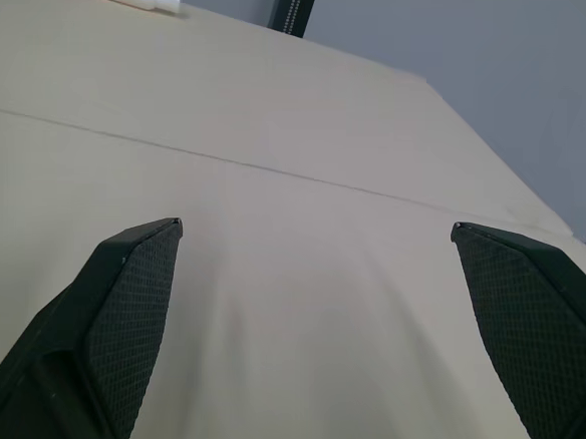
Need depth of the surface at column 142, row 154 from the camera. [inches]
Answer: 10 inches
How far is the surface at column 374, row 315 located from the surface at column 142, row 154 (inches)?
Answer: 7 inches
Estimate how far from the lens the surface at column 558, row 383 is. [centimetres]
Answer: 7 centimetres
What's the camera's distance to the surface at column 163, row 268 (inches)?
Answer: 3 inches
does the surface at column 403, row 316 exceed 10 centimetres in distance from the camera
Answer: yes
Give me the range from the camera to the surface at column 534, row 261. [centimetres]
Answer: 7 centimetres
